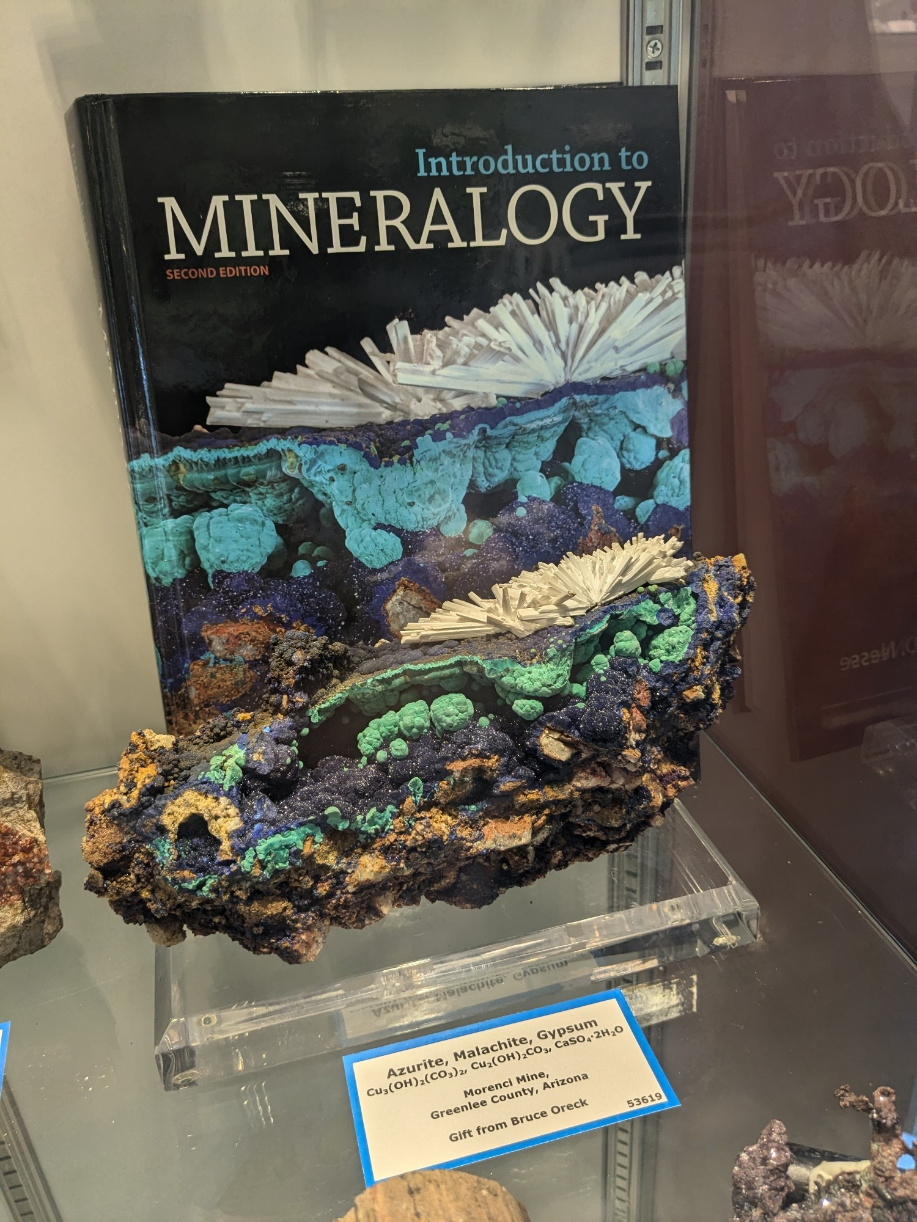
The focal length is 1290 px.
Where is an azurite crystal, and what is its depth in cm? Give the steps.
Pixel: (417, 771)
Endpoints: (89, 883), (735, 663)
Size in pixels = √((735 - 89)² + (883 - 663)²) = 682 px
True size ≈ 20.6 cm
Distance = focal length × true size / size in pixels = 1290 × 20.6 / 682 = 39.0 cm
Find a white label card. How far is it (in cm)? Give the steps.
Pixel: (502, 1086)
Endpoints: (353, 1120), (651, 1052)
Size in pixels = √((651 - 353)² + (1120 - 1052)²) = 306 px
True size ≈ 9.3 cm
Distance = focal length × true size / size in pixels = 1290 × 9.3 / 306 = 39.2 cm
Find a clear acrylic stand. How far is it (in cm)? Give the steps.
Pixel: (453, 958)
Endpoints: (160, 1031), (747, 889)
Size in pixels = √((747 - 160)² + (1031 - 889)²) = 604 px
True size ≈ 20.4 cm
Distance = focal length × true size / size in pixels = 1290 × 20.4 / 604 = 43.6 cm
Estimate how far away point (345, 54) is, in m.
0.412
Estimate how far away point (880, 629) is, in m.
0.464
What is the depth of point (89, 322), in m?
0.428
